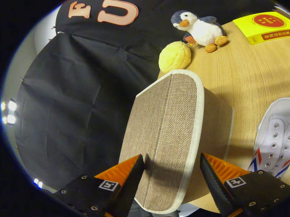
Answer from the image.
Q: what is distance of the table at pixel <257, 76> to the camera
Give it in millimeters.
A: ~170 mm
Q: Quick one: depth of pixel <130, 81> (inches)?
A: ~43.5 in
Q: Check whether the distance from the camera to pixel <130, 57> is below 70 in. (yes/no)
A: yes
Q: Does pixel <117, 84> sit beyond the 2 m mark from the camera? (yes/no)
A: no
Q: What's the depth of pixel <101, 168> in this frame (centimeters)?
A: ~85.5 cm
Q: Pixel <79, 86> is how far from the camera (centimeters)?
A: ~90.8 cm
